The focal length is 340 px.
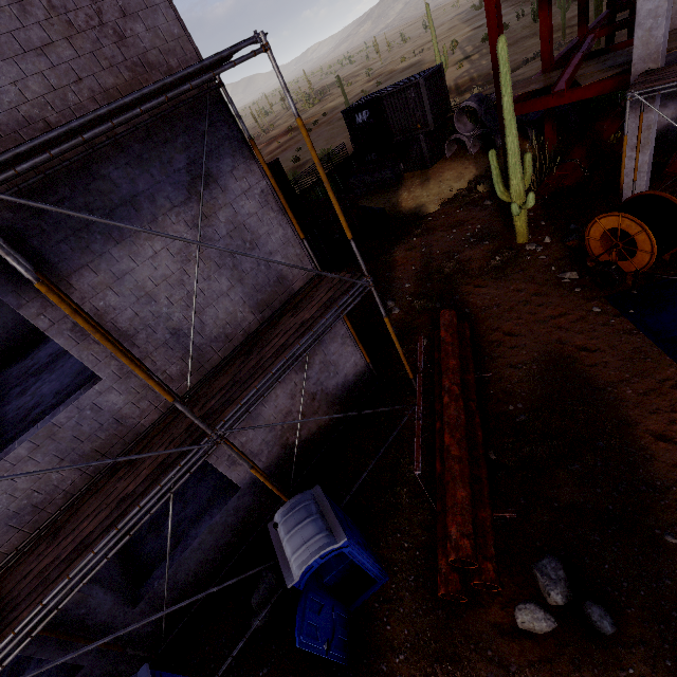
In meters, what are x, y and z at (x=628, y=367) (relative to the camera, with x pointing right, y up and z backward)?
(6.65, -0.67, -7.76)

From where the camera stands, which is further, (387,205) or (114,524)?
(387,205)

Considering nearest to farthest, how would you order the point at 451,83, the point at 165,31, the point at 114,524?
the point at 114,524 → the point at 165,31 → the point at 451,83

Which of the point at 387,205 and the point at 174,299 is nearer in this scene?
the point at 174,299

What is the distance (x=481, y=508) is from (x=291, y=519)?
3.55 m

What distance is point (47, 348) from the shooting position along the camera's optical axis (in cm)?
1256

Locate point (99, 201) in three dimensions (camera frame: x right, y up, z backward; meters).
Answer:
(-3.58, 2.06, -5.09)

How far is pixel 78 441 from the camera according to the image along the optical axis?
5566 millimetres

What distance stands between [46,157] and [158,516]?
970 cm

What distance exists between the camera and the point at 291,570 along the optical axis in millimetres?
5414

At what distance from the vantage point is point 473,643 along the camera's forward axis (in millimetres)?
5570

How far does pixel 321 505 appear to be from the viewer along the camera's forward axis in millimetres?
6016

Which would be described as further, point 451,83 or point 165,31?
point 451,83

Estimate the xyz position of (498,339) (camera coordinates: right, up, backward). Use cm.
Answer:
(469, -2, -991)

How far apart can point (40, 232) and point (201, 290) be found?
234cm

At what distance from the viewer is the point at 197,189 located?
593cm

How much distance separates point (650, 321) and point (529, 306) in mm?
2775

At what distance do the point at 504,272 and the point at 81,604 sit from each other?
1394 centimetres

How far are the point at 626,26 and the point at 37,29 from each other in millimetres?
21083

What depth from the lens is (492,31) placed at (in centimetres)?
1101

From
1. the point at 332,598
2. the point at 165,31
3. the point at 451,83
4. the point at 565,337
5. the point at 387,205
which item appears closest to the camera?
the point at 165,31

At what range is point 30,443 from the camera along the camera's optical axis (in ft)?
16.9

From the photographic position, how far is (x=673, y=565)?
530 centimetres
